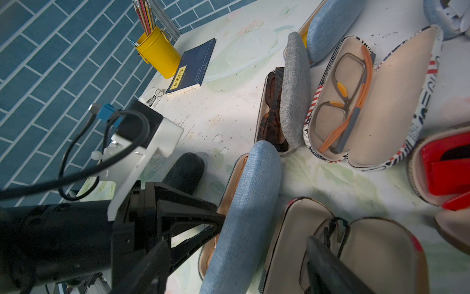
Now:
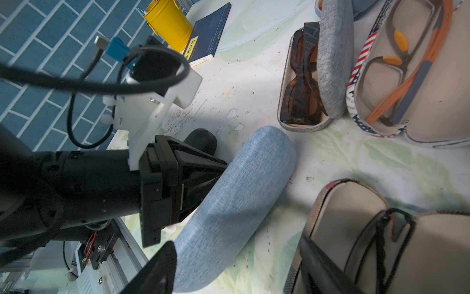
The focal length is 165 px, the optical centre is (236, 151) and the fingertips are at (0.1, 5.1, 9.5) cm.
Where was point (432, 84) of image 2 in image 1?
[363, 122]
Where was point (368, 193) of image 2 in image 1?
[319, 206]
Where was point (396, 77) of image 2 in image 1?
[341, 115]
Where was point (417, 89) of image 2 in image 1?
[352, 127]
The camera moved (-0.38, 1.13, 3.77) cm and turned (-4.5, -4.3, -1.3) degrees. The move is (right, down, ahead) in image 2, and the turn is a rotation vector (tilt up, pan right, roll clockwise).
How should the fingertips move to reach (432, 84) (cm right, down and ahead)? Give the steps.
Match in image 1: (363, 122)
Lens distortion: small
With the camera's turn undone = (363, 122) rotated by (4.5, 4.3, 1.3) degrees = (387, 109)
Parallax in x = 387 - 432 = -45 px
Pixels from centre = 387 - 236 = 151 px
Depth = (focal length * move right - pixels from centre * move ahead) / parallax = (165 * (-0.38) - 151 * 3.77) / (-45) = (-62.7 - 569.27) / (-45) = -631.97 / (-45) = 14.0 cm
Right of the camera: about 16.7 cm
Down from the camera: about -5.4 cm
From the fingertips = (right, down, depth) - fingertips = (16.7, -5.4, 14.0) - (0.1, 5.1, 9.5) = (16.6, -10.5, 4.5) cm
Between the fingers? no
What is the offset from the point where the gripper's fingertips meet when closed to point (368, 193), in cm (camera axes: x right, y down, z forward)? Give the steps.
Match in image 1: (319, 206)
Lens distortion: small
With the camera's turn undone = (319, 206) rotated by (4.5, 4.3, 1.3) degrees = (332, 196)
Parallax in x = 332 - 368 = -36 px
Pixels from centre = 332 - 236 = 96 px
Depth = (focal length * move right - pixels from centre * move ahead) / parallax = (165 * (-0.38) - 96 * 3.77) / (-36) = (-62.7 - 361.92) / (-36) = -424.62 / (-36) = 11.8 cm
Right of the camera: about 9.5 cm
Down from the camera: about 2.8 cm
From the fingertips = (right, down, depth) - fingertips = (9.5, 2.8, 11.8) - (0.1, 5.1, 9.5) = (9.4, -2.3, 2.3) cm
Between the fingers? no
